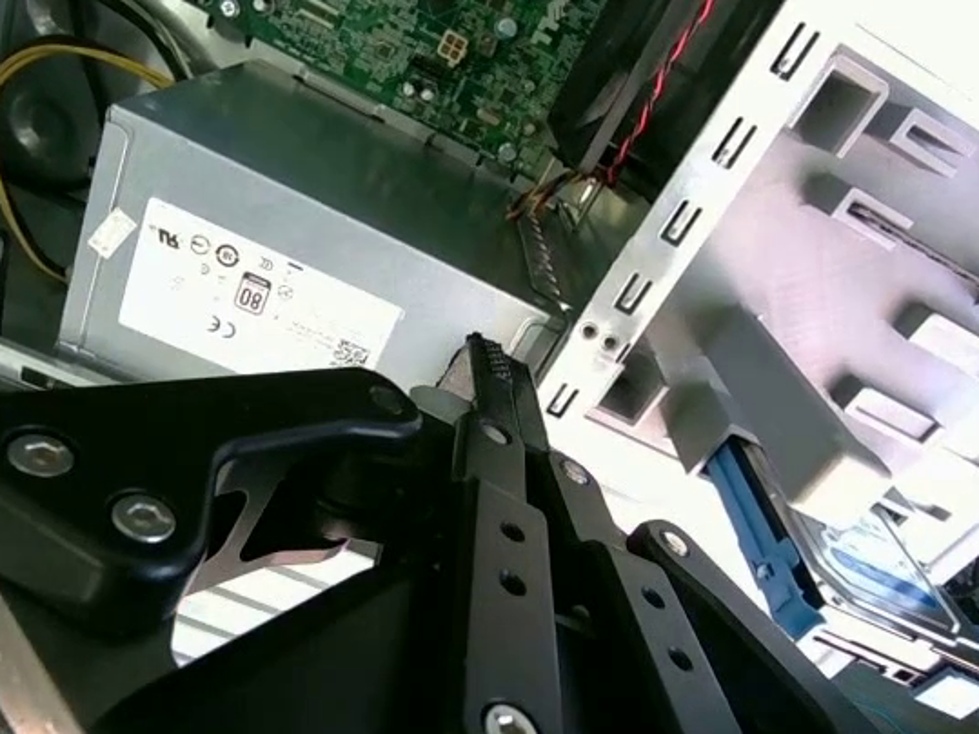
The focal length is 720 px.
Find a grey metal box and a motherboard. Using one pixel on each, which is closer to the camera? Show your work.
Grey metal box: at (238, 158), depth: about 19.7 cm
Motherboard: at (476, 68), depth: about 30.3 cm
Comparison: 19.7 < 30.3
Closer to the camera: grey metal box
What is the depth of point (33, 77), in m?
0.320
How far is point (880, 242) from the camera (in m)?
0.324
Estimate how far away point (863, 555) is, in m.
0.320
